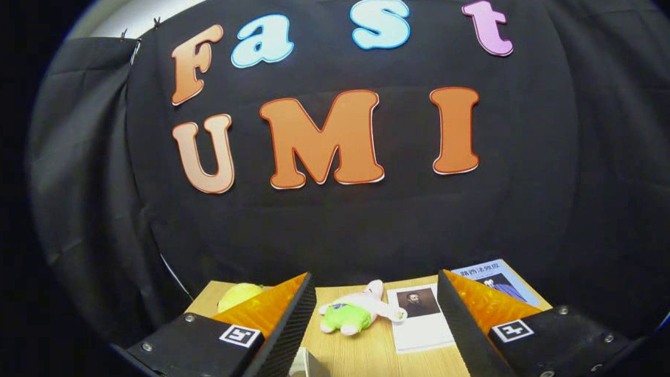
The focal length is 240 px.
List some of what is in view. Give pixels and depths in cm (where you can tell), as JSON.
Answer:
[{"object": "light wooden table", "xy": [375, 372]}, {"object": "white book", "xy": [419, 324], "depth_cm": 48.4}, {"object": "blue-covered book", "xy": [497, 277], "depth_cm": 49.0}, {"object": "black cloth wall", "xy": [368, 225], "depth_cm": 78.5}]

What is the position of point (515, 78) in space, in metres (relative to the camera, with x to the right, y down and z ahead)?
(0.603, -0.434, 0.573)

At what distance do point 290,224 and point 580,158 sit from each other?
115.2 cm

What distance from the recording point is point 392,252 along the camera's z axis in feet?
2.625

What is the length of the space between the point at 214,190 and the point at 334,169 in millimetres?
477

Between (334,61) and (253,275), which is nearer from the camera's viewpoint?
(334,61)

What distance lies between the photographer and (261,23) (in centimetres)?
65.1

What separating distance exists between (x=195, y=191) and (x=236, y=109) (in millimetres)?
404

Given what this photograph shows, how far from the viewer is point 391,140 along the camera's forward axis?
2.295ft

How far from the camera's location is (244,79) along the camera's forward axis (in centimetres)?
71.6

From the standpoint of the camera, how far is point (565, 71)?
1.623ft

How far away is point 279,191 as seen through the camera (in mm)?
801

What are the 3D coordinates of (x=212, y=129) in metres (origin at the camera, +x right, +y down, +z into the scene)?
(-0.456, -0.234, 0.781)

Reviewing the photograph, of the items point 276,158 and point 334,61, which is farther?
point 276,158

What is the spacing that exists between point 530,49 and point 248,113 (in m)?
1.061

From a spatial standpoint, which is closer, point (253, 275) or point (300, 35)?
point (300, 35)

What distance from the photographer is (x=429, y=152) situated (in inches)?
27.23

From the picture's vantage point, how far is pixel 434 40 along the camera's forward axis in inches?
23.16
